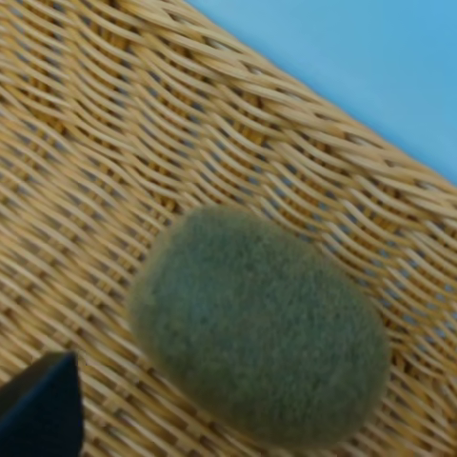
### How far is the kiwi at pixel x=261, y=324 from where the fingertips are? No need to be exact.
approx. 3 cm

